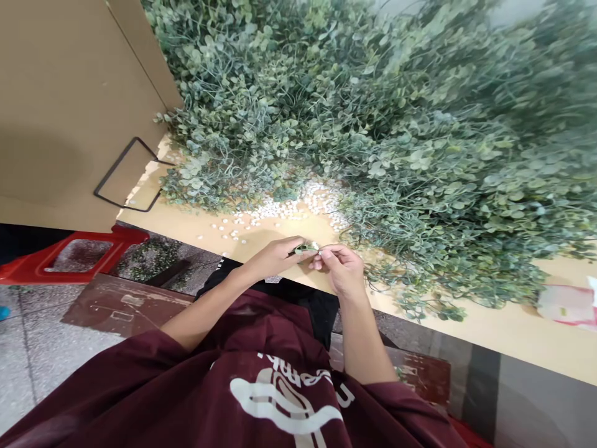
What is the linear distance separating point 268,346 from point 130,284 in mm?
449

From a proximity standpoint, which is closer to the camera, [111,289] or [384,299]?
[384,299]

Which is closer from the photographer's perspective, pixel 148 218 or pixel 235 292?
pixel 235 292

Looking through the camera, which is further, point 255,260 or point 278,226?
point 278,226

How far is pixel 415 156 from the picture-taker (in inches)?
12.18

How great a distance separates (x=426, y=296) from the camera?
17.75 inches

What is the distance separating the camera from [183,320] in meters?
0.296

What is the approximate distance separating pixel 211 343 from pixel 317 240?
32.9cm

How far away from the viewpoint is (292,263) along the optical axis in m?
0.336

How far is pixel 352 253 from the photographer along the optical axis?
35.7cm

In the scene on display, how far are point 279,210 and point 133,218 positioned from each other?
0.287 metres

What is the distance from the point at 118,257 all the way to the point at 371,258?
1141 mm

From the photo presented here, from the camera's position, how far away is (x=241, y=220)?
0.386 metres

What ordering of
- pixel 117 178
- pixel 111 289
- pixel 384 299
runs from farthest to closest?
1. pixel 111 289
2. pixel 384 299
3. pixel 117 178

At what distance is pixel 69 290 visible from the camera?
2.881 feet

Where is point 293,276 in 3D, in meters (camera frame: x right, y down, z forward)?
(-0.011, 0.135, 0.387)

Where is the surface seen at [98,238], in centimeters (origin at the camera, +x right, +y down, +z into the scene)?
(-89.2, 8.6, 75.4)

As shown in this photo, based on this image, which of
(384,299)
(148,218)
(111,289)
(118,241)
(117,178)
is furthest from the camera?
(118,241)

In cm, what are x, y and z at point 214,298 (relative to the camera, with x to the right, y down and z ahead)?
(-13.9, 16.3, 30.8)

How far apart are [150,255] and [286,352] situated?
995mm

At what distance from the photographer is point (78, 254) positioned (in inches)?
36.31

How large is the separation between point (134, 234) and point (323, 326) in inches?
40.70

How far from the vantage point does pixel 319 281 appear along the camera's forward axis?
1.297 feet
